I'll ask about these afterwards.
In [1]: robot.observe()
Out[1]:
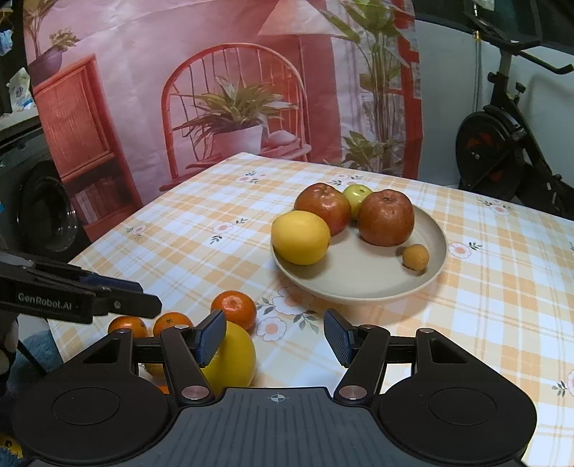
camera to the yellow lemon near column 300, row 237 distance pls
0.259 m.
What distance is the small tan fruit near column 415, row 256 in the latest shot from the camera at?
0.241 m.
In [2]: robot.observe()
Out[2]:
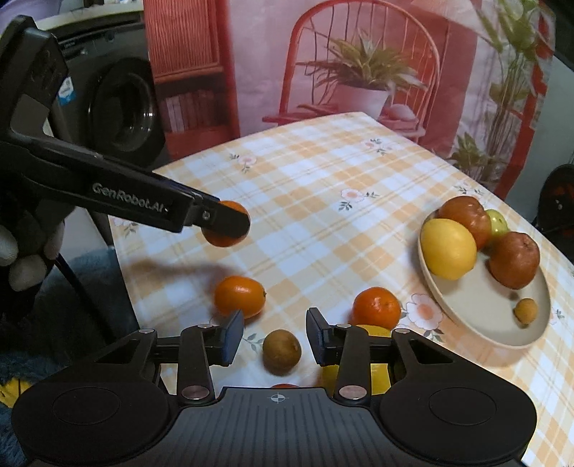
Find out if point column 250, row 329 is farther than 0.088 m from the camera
Yep.
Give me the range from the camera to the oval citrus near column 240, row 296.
0.198 m.
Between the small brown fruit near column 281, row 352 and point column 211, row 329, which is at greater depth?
The small brown fruit near column 281, row 352.
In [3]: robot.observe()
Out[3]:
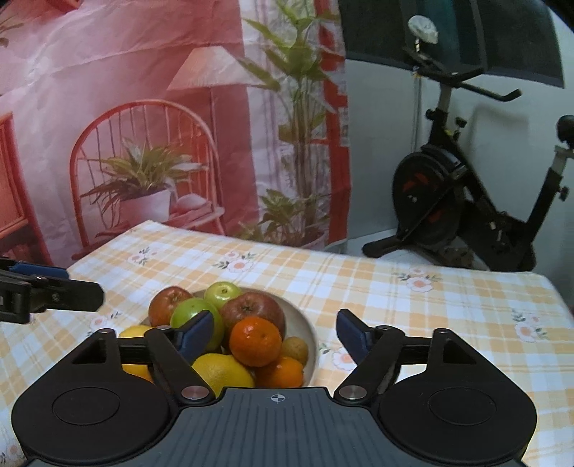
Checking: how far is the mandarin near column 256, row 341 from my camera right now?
0.191 m.
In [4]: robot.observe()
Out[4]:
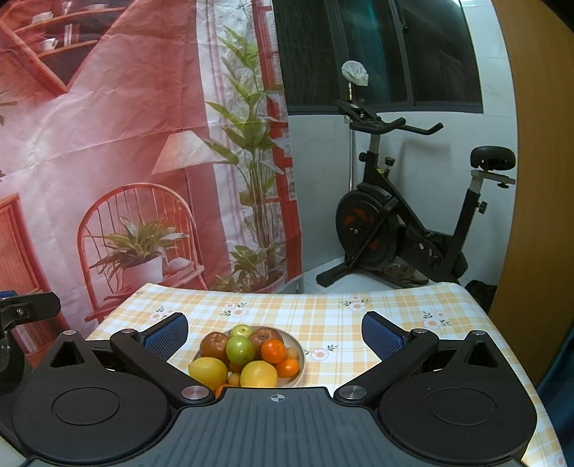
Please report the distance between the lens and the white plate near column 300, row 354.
0.424 m.
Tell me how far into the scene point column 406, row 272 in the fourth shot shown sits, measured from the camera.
1.450 m.
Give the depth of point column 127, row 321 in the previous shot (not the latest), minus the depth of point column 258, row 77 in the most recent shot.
-0.596 m.
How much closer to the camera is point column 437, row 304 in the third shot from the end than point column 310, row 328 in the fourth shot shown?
0.303 m.
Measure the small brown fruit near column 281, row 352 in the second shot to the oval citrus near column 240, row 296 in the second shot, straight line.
0.053 m.
